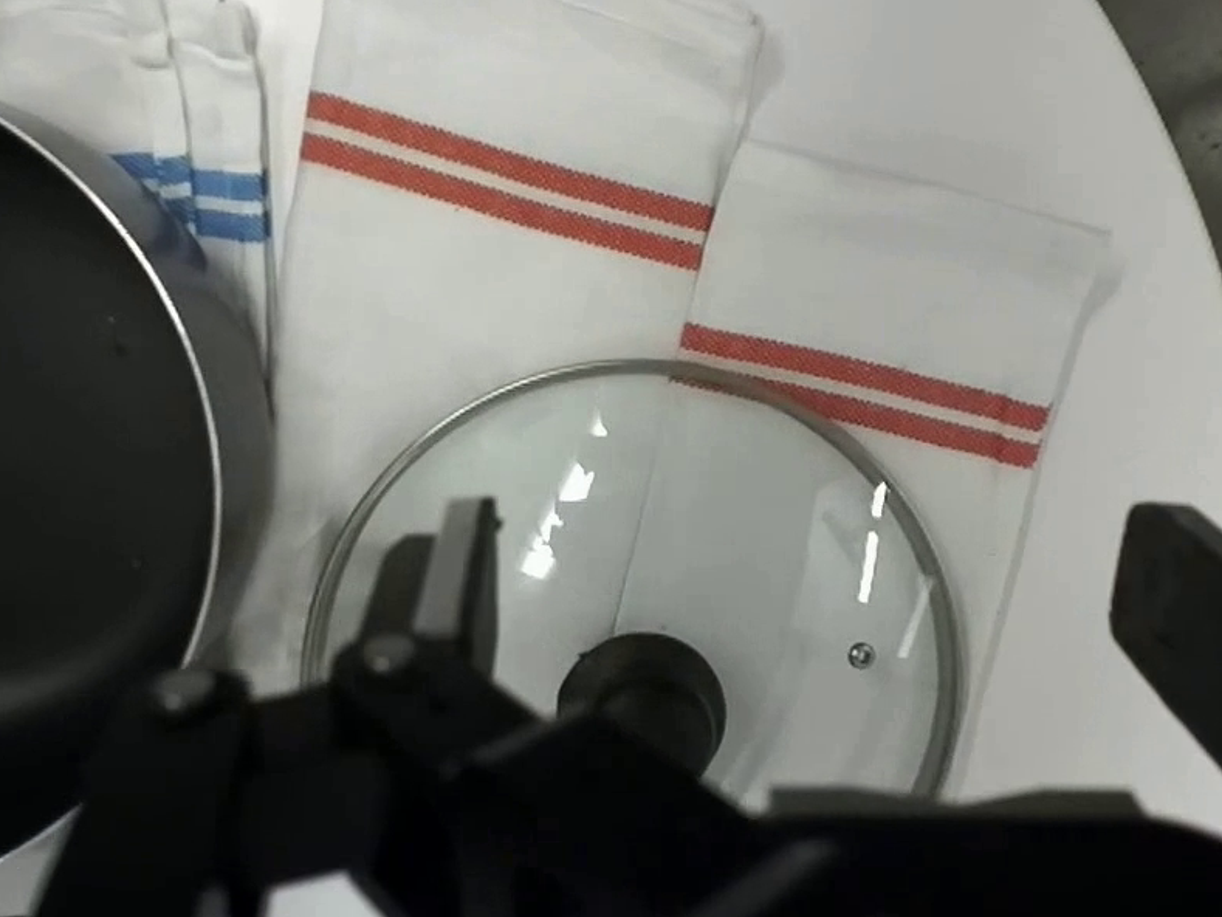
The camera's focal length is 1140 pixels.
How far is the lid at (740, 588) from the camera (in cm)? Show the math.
Real span: about 22.9 cm
Opposite edges: (375, 485), (958, 650)
Span in pixels = sqrt((958 - 375)^2 + (650 - 485)^2) = 606 px
Distance from the camera = focal length * real span / span in pixels = 1140 * 22.9 / 606 = 43.1 cm
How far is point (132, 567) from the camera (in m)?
0.421
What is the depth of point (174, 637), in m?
0.410
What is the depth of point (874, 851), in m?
0.083
